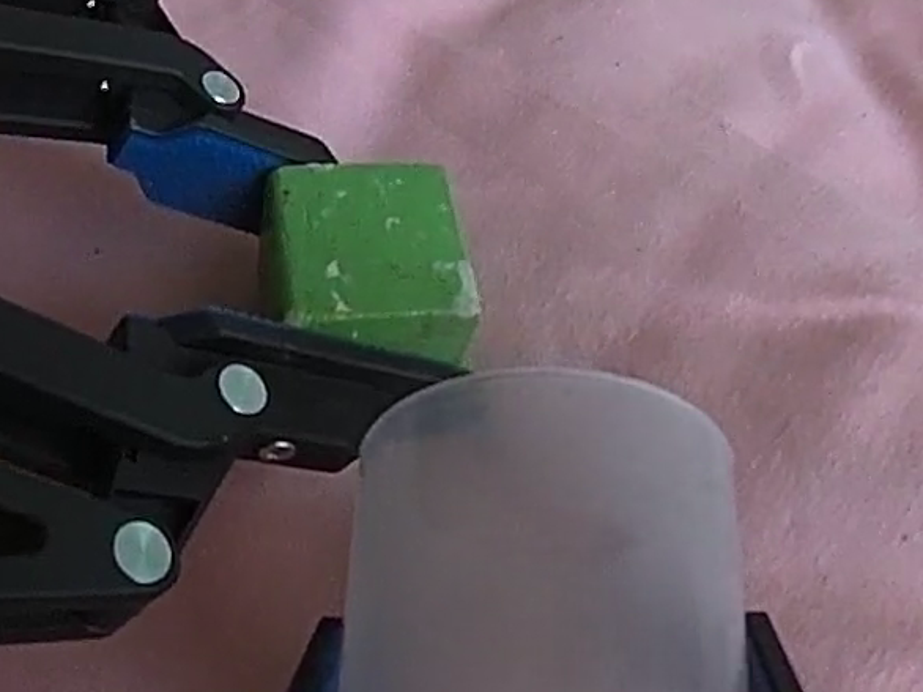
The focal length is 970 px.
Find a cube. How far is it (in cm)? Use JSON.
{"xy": [369, 257], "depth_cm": 13.8}
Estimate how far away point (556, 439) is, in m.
0.10
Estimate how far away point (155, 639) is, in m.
0.13
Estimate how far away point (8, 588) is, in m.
0.08
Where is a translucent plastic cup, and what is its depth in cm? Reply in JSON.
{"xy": [545, 656], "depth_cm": 9.1}
